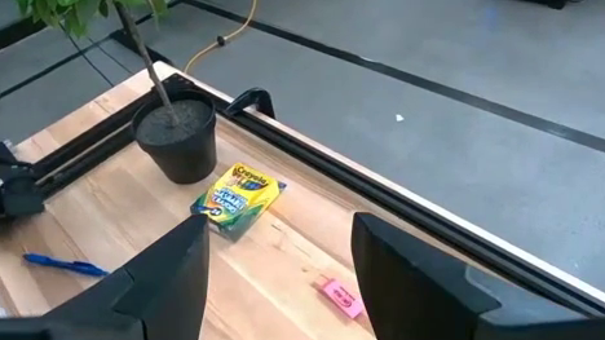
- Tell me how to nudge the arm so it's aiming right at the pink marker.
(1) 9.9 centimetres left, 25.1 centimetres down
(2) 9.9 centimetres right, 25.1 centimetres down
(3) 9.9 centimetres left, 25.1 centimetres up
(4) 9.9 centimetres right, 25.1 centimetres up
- 2
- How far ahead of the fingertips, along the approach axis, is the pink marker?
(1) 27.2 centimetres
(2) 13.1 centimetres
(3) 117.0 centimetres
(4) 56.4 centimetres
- 1
